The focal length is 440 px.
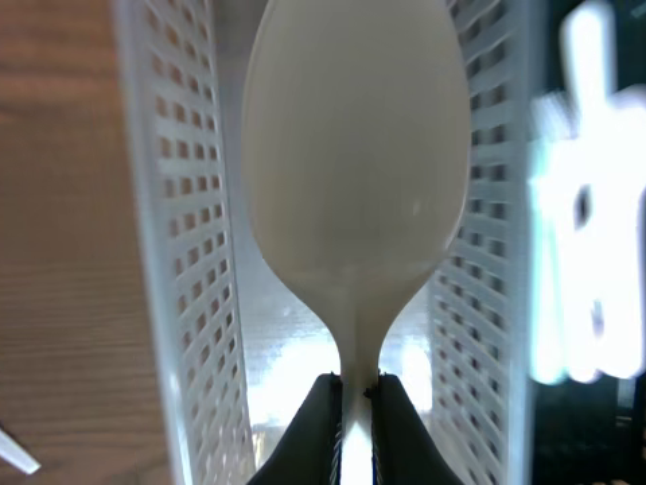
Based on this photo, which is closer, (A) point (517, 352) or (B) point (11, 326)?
(A) point (517, 352)

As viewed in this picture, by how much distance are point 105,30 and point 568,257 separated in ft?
0.839

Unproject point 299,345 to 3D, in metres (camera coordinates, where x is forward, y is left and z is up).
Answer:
(0.240, 0.012, -0.056)

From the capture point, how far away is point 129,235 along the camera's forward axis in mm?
229

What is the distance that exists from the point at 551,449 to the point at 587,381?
1.85 inches

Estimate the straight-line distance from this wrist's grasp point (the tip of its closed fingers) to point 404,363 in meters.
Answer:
0.157

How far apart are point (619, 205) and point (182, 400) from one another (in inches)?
8.80

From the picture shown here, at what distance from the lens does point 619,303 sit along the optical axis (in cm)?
22.5

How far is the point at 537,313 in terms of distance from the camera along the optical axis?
0.228 meters

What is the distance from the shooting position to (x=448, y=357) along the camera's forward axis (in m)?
0.218

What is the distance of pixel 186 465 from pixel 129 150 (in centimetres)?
14.9

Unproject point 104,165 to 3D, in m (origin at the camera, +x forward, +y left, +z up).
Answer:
(0.223, 0.108, 0.038)

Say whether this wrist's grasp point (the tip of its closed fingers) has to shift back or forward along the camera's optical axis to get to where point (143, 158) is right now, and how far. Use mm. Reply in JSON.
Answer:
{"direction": "forward", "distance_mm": 45}

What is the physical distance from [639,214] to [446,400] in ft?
0.463

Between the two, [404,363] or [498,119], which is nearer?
[498,119]

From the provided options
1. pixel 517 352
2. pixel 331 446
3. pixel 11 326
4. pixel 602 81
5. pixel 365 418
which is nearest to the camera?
pixel 331 446

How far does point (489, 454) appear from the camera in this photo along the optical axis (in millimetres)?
173

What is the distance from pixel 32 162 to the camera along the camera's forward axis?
22.2 cm

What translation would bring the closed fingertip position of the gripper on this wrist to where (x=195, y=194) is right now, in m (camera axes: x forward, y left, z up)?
(0.083, 0.056, 0.053)

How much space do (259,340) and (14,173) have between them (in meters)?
0.147

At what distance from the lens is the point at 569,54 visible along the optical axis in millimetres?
204

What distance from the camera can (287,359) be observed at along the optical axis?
0.791 ft

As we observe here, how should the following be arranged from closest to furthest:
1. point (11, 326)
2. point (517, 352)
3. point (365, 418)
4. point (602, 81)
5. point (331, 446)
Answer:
point (331, 446)
point (365, 418)
point (517, 352)
point (602, 81)
point (11, 326)

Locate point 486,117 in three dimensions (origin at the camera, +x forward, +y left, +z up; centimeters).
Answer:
(16.4, -6.3, 4.8)

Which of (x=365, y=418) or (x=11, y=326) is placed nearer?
(x=365, y=418)

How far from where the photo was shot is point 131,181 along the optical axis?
8.84 inches

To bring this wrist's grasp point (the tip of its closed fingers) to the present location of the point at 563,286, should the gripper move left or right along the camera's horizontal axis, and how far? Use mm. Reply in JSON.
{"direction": "right", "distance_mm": 123}
